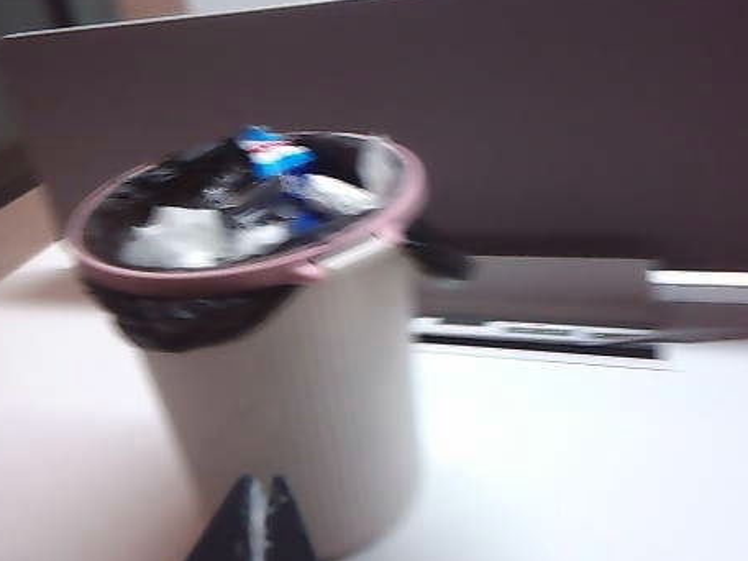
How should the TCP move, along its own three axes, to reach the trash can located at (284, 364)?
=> left by 2.4 centimeters, down by 24.8 centimeters, forward by 27.8 centimeters
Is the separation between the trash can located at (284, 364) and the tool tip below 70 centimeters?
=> yes
